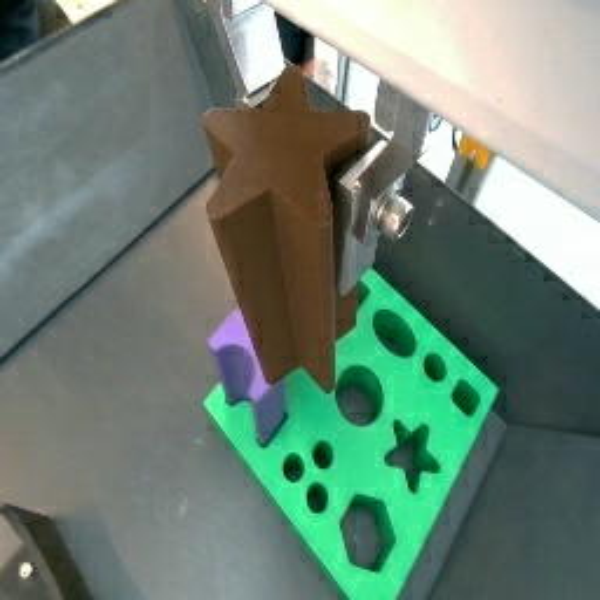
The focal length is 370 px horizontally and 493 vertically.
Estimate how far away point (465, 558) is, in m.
0.367
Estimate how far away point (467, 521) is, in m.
0.390
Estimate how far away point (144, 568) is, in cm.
37.3
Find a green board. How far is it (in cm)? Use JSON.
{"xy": [404, 411], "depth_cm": 39.1}
